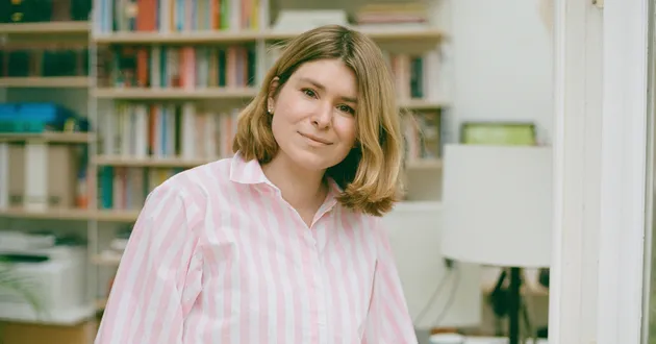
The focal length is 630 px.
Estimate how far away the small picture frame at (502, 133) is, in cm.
288.9
